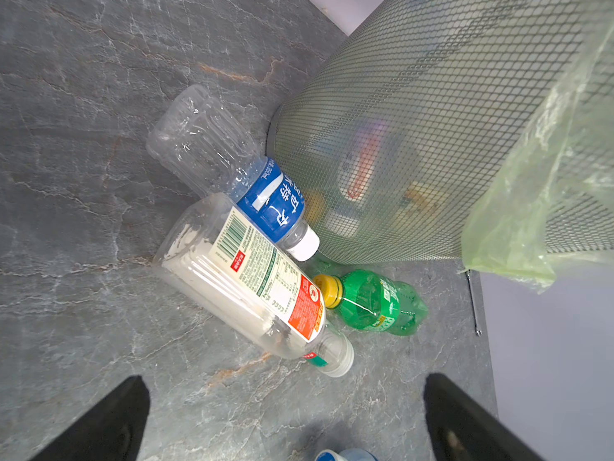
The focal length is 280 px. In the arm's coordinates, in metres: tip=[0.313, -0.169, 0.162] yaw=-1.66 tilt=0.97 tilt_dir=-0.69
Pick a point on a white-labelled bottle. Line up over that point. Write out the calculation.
White-labelled bottle: pixel (218, 259)
Where the gripper would land: (151, 354)
Offset right in the image ≈ 0.011 m
Offset up in the image ≈ 0.055 m
Image right, in the arm's axes = (cos(yaw), sin(yaw)) = (cos(-1.66), sin(-1.66)) = (-0.089, -0.996)
Image up, in the arm's axes = (-sin(yaw), cos(yaw)) = (0.996, -0.089)
Move = offset right × image right + offset up × image up = 0.011 × (-0.089, -0.996) + 0.055 × (0.996, -0.089) = (0.054, -0.016) m
New position = tip + move = (0.313, -0.169) + (0.054, -0.016) = (0.367, -0.185) m
Length of the move = √(0.054² + (-0.016)²) = 0.056 m
Lined up to begin with (within 0.02 m)? 0.056 ≥ 0.02, so no
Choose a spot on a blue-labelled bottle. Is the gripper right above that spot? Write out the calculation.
Blue-labelled bottle: pixel (201, 145)
Where the gripper would land: (151, 354)
Offset right in the image ≈ 0.000 m
Offset up in the image ≈ 0.132 m
Image right, in the arm's axes = (cos(yaw), sin(yaw)) = (cos(-1.66), sin(-1.66)) = (-0.089, -0.996)
Image up, in the arm's axes = (-sin(yaw), cos(yaw)) = (0.996, -0.089)
Move = offset right × image right + offset up × image up = 0.000 × (-0.089, -0.996) + 0.132 × (0.996, -0.089) = (0.131, -0.012) m
New position = tip + move = (0.313, -0.169) + (0.131, -0.012) = (0.444, -0.181) m
Length of the move = √(0.131² + (-0.012)²) = 0.132 m
Lined up (within 0.02 m)? 0.132 ≥ 0.02, so no
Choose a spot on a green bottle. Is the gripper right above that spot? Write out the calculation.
Green bottle: pixel (378, 304)
Where the gripper would land: (151, 354)
Offset right in the image ≈ 0.202 m
Offset up in the image ≈ 0.037 m
Image right, in the arm's axes = (cos(yaw), sin(yaw)) = (cos(-1.66), sin(-1.66)) = (-0.089, -0.996)
Image up, in the arm's axes = (-sin(yaw), cos(yaw)) = (0.996, -0.089)
Move = offset right × image right + offset up × image up = 0.202 × (-0.089, -0.996) + 0.037 × (0.996, -0.089) = (0.019, -0.204) m
New position = tip + move = (0.313, -0.169) + (0.019, -0.204) = (0.332, -0.373) m
Length of the move = √(0.019² + (-0.204)²) = 0.205 m
Lined up (within 0.02 m)? 0.205 ≥ 0.02, so no
